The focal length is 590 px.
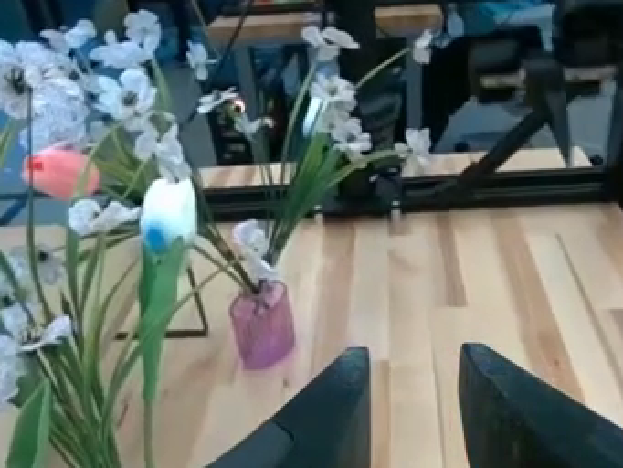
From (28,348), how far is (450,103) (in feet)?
8.147

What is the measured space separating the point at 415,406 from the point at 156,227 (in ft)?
0.989

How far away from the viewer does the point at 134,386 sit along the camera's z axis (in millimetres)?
613

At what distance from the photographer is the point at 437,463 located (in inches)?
18.89

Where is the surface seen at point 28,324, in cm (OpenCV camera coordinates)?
(-11.9, 3.9, 26.0)

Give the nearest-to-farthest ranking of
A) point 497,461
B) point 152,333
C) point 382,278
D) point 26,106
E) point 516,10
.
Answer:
point 497,461 → point 26,106 → point 152,333 → point 382,278 → point 516,10

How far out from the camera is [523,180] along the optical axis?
2.761 ft

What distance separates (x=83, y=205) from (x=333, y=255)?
49.5 centimetres

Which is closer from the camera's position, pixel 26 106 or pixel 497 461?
pixel 497 461

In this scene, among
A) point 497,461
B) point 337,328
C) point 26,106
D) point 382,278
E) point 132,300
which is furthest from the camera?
point 382,278

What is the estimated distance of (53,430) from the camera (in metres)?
0.312

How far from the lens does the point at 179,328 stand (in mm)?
679

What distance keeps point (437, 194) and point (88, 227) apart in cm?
61.2

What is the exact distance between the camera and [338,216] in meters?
0.846

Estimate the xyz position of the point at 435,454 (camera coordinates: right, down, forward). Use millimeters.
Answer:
(106, 188, 487)

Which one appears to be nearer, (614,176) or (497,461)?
(497,461)

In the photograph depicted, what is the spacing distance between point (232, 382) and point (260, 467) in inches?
21.75

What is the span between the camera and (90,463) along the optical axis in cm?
32.6

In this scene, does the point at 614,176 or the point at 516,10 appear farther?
the point at 516,10

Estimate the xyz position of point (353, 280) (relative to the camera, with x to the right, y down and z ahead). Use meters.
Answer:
(0.052, 0.057, 0.717)

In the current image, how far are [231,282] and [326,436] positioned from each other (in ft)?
2.249

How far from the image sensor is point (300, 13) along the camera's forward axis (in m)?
2.092

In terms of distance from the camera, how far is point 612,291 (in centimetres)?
63.5
